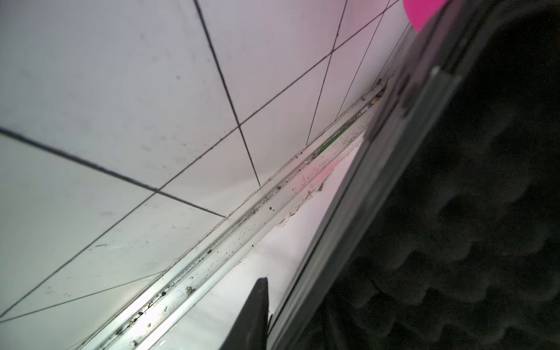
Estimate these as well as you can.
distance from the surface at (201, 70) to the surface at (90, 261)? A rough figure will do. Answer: roughly 5 inches
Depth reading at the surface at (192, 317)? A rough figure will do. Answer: It's about 7 inches away.
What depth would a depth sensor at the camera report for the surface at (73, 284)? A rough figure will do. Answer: It's about 4 inches away.
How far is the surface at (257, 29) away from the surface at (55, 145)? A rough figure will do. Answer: ~3 inches
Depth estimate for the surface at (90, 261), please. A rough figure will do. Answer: The surface at (90, 261) sits about 4 inches away.
